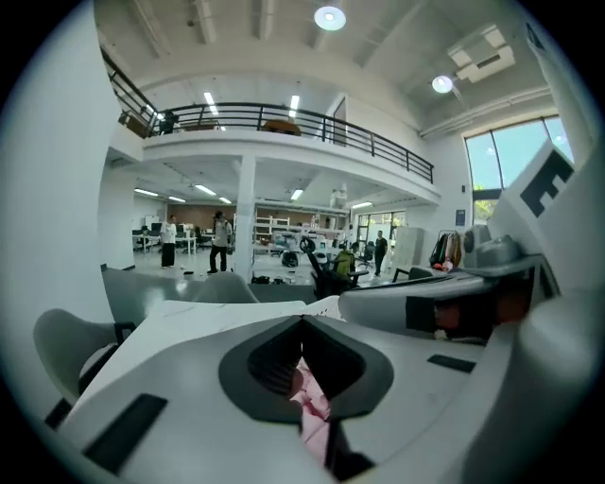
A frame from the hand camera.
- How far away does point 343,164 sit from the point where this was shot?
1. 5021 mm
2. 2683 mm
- 2.
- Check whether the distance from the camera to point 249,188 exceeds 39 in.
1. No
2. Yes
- 2.
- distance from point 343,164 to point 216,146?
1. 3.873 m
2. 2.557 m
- 2.
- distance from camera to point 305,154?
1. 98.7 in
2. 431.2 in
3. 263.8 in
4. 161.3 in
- 1.
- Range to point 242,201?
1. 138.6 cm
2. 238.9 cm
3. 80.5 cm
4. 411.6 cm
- 2.
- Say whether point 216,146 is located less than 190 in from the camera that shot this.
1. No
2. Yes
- 2.
